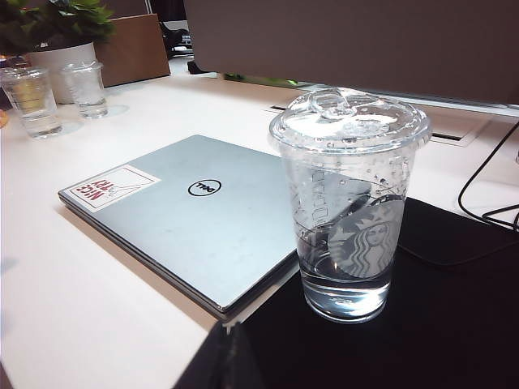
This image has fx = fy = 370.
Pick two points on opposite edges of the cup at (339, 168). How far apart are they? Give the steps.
Physical span ≈ 15.8 cm
Opposite edges: (305, 299), (360, 92)
Span in pixels = √((360 - 305)² + (299 - 92)²) = 214 px
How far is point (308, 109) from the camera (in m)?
0.236
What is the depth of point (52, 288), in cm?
34.4
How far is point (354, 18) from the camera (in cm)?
69.2
